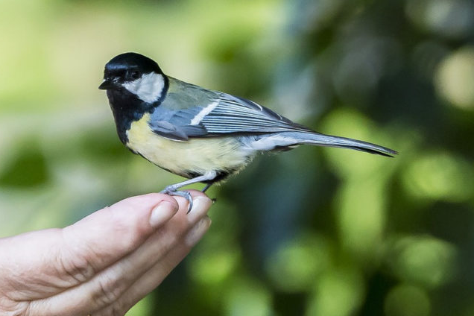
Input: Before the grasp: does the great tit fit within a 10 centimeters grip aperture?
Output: Yes.
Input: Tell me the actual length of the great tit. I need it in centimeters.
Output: 12.8 centimeters.
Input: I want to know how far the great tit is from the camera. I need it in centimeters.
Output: 41.3 centimeters.
